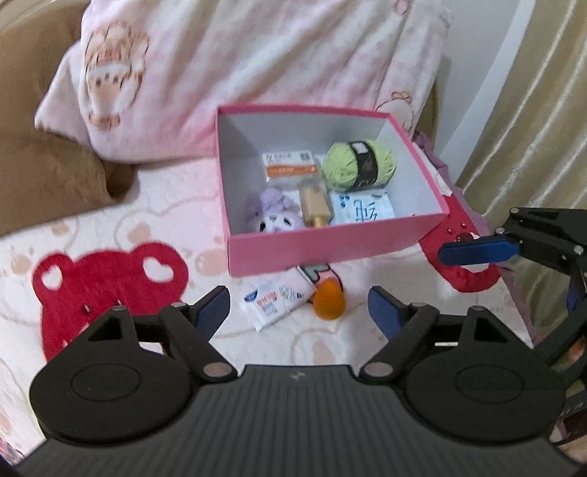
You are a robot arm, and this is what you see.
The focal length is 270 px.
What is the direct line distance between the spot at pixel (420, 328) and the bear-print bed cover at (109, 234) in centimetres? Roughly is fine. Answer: My estimate is 39 cm.
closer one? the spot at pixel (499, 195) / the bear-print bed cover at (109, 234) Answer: It's the bear-print bed cover at (109, 234).
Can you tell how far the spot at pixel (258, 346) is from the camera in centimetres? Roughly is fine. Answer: About 30 cm from the camera.
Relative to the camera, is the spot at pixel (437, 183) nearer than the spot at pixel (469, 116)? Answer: yes
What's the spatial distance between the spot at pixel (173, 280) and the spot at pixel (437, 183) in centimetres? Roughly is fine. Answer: About 51 cm apart.
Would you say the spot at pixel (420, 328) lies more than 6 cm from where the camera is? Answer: yes
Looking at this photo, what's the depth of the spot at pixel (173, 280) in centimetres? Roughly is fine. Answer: Roughly 32 cm.
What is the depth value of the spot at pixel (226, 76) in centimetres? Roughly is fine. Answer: 30 cm.
